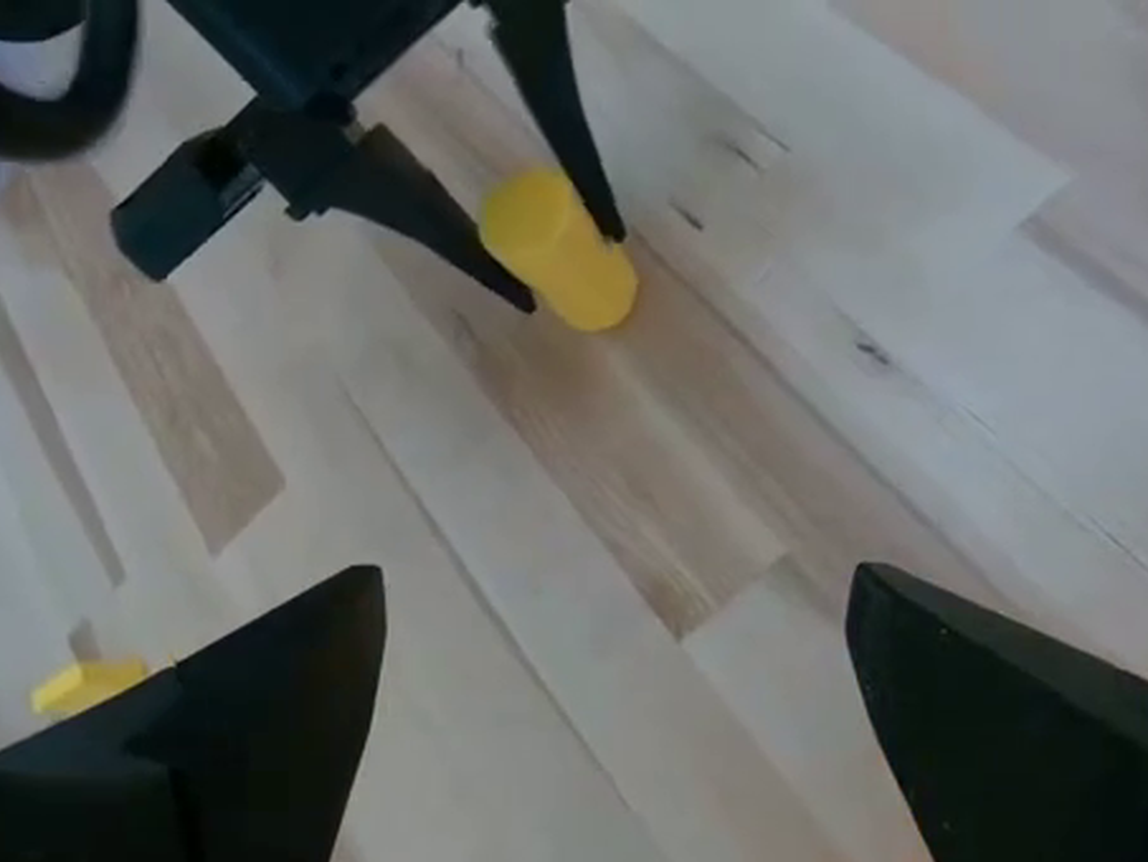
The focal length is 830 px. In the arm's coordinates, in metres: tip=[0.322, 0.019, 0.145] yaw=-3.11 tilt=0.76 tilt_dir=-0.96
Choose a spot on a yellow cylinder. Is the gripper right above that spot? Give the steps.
Yellow cylinder: at (541, 237)
Going straight down, the gripper lands at: (819, 645)
Gap right in the picture ~ -0.055 m
Gap up in the picture ~ 0.112 m
Picture right, in the arm's axes = (cos(yaw), sin(yaw)) = (cos(-3.11), sin(-3.11)) = (-1.000, -0.032)
Picture up, in the arm's axes = (-sin(yaw), cos(yaw)) = (0.032, -1.000)
Move = gap right * picture right + gap up * picture up = -0.055 * (-1.000, -0.032) + 0.112 * (0.032, -1.000) = (0.059, -0.110) m
Goal = tip + move = (0.322, 0.019) + (0.059, -0.110) = (0.381, -0.091) m
Length of the move = sqrt(0.059**2 + (-0.110)**2) = 0.125 m
Lined up (within 0.02 m)? 0.125 >= 0.02, so no
